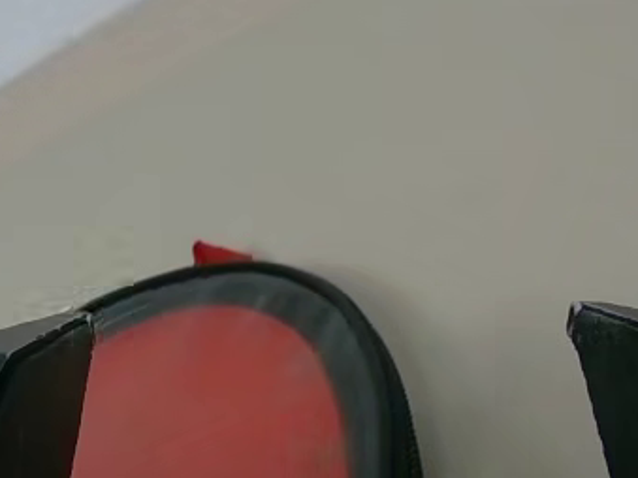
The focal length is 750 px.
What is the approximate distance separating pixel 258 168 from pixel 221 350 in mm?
103

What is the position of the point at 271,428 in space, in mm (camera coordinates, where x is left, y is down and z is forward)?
(12, 49, 192)

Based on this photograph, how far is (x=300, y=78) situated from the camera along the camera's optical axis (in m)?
0.34

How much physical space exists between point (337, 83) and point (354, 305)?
142 mm

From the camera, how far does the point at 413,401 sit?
0.19m

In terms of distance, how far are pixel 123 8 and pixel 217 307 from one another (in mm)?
407

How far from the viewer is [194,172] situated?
32.8 cm

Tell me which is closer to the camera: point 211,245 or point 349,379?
point 349,379

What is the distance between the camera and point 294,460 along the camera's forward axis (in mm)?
182

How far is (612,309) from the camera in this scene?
0.10 metres

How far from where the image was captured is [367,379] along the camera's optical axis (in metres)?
0.19

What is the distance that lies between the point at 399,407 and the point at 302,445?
1.04 inches

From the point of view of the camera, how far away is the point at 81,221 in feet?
1.16

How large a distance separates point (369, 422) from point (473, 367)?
2.9 cm

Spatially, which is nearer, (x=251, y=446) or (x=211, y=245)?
(x=251, y=446)

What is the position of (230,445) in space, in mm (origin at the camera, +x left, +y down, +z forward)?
(23, 52, 186)

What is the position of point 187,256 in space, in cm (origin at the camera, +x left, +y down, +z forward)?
(5.1, 0.7, 28.4)

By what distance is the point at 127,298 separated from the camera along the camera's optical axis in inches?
9.78

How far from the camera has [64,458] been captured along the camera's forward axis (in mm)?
86
